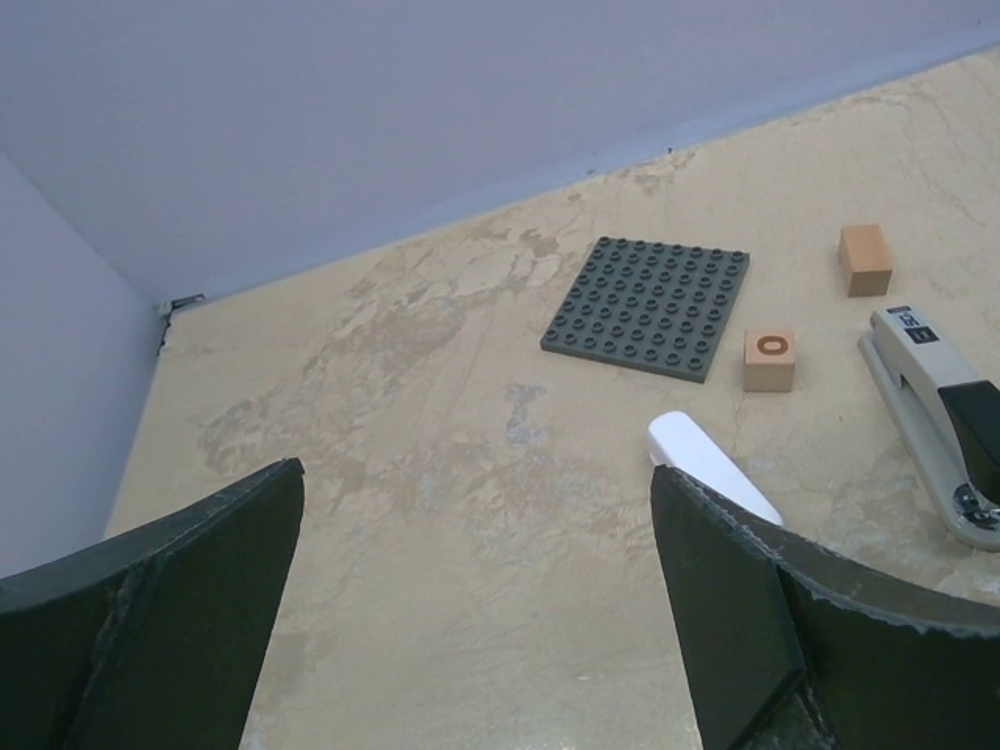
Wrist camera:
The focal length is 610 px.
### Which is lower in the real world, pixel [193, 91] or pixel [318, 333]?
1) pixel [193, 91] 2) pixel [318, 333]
2

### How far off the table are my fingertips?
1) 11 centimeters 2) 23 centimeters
2

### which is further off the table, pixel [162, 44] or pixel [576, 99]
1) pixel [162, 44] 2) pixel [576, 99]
1

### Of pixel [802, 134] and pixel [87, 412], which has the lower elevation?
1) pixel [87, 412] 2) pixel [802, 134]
2

